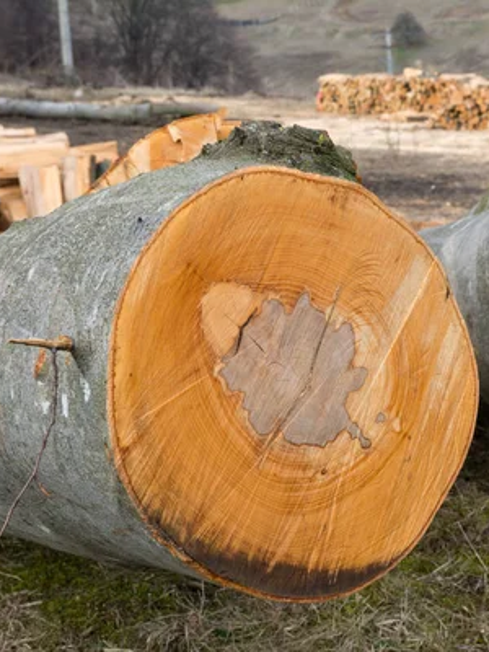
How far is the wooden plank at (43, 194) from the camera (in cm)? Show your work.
Endpoints: (40, 164), (40, 216)
True size ~ 30.4 cm
Size in pixels = 216 - 164 = 52 px
Focal length ~ 950 px
Distance from the camera = focal length * true size / size in pixels = 950 * 30.4 / 52 = 555.4 cm
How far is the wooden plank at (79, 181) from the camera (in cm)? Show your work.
Endpoints: (72, 154), (72, 200)
True size ~ 27.7 cm
Size in pixels = 200 - 154 = 46 px
Distance from the camera = focal length * true size / size in pixels = 950 * 27.7 / 46 = 572.1 cm
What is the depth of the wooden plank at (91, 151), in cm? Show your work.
Endpoints: (68, 152), (118, 147)
True size ~ 32.3 cm
Size in pixels = sqrt((118 - 68)**2 + (152 - 147)**2) = 50 px
Distance from the camera = focal length * true size / size in pixels = 950 * 32.3 / 50 = 613.7 cm
